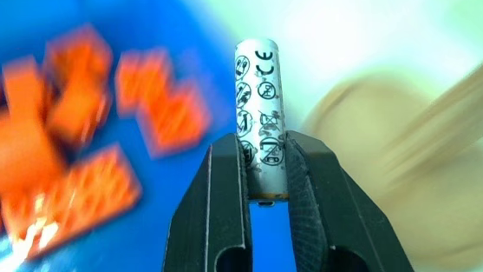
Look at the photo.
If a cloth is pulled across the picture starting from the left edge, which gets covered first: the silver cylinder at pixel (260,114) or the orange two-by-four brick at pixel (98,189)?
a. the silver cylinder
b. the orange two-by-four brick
b
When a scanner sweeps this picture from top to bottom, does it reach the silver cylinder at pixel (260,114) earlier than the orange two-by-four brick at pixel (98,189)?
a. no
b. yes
b
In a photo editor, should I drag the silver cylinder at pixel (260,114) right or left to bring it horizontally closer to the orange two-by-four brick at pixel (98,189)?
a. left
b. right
a
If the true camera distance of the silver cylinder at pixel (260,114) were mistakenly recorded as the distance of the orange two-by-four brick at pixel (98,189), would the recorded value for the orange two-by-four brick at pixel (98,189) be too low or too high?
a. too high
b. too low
b
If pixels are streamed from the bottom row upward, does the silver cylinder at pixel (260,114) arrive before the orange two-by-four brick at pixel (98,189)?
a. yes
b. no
b
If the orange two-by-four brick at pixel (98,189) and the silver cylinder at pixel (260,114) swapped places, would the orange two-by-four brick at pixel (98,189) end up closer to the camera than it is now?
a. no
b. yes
b
